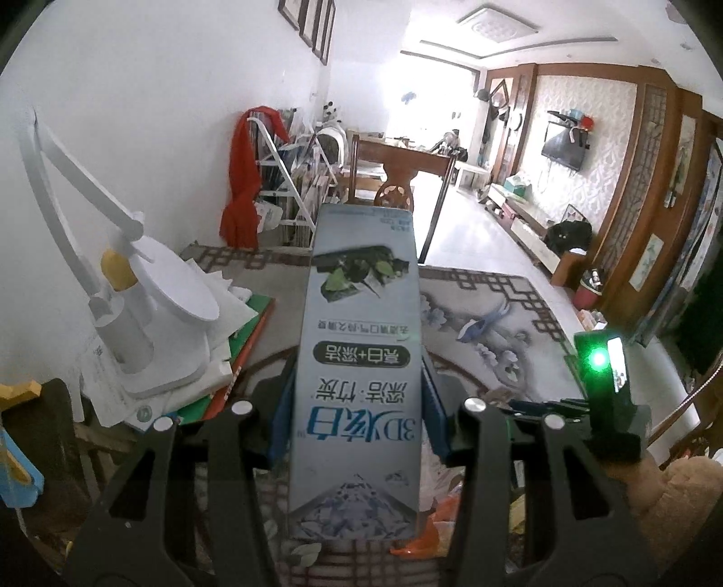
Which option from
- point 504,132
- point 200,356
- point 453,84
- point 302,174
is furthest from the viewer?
point 453,84

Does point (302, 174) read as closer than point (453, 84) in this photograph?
Yes

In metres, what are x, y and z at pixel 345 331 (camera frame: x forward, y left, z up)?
(0.113, 0.006, -0.020)

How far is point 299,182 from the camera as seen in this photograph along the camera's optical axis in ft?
3.54

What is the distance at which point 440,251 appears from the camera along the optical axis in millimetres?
2341

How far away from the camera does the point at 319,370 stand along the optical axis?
102 millimetres

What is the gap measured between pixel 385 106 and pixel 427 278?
319.5 cm

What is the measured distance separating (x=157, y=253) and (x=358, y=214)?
0.990 feet

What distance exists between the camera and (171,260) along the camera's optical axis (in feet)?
1.06

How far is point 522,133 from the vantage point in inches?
118.28

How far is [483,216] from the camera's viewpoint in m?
3.34

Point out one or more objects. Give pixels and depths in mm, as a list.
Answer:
- worktop (497, 307): 543 mm
- grey toothpaste box (362, 361): 106 mm

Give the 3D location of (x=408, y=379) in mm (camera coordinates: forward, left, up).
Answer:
(103, -19, -38)

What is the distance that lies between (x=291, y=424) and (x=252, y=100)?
3.687 feet

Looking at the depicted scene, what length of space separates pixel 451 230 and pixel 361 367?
2.91 metres

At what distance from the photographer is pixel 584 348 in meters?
0.15

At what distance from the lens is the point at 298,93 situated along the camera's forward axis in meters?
1.50

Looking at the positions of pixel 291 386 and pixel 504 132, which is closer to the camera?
pixel 291 386
